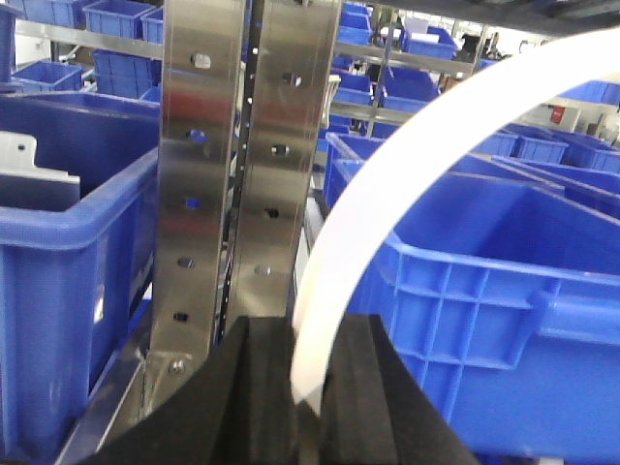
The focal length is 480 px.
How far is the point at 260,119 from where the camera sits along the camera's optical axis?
320 mm

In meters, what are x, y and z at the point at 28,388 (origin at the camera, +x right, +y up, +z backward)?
(-0.154, -0.102, -0.274)

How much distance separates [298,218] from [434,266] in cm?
9.9

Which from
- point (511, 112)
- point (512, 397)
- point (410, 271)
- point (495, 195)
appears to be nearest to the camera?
point (511, 112)

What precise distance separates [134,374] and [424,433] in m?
0.323

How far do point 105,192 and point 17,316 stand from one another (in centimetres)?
8.0

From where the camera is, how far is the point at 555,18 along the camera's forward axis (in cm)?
102.6

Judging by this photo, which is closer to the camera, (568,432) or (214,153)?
(214,153)

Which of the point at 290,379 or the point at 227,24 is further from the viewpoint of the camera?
the point at 227,24

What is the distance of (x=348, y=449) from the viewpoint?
0.072 metres

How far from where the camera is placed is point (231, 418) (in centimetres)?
8.3

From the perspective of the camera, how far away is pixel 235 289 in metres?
0.367

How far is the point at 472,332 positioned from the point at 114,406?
25.2 cm

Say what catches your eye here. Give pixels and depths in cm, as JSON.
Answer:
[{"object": "curved white pvc pipe", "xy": [349, 223], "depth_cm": 10.2}, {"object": "blue bin", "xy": [504, 310], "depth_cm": 34.1}]

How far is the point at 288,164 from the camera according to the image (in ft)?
1.080

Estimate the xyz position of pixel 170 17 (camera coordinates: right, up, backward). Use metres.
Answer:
(-0.074, 0.110, -0.277)

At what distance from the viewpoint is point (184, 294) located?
0.339 metres

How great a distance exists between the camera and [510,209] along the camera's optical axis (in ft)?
2.466
